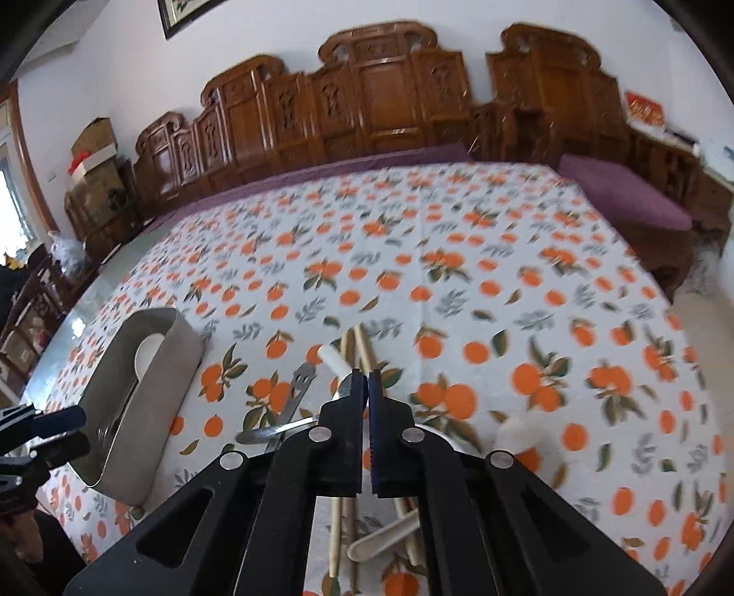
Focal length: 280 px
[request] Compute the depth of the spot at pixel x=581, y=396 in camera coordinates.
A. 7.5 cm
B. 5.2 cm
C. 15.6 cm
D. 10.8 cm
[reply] C.
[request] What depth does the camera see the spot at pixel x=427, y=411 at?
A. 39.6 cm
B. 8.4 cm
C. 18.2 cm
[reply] C.
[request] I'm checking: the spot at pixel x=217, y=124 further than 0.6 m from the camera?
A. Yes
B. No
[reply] A.
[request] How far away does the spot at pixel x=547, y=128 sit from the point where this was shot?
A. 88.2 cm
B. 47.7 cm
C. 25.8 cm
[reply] B.
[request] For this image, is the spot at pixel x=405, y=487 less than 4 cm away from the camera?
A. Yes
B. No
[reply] B.
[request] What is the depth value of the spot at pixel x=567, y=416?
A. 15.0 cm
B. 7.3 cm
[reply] A.
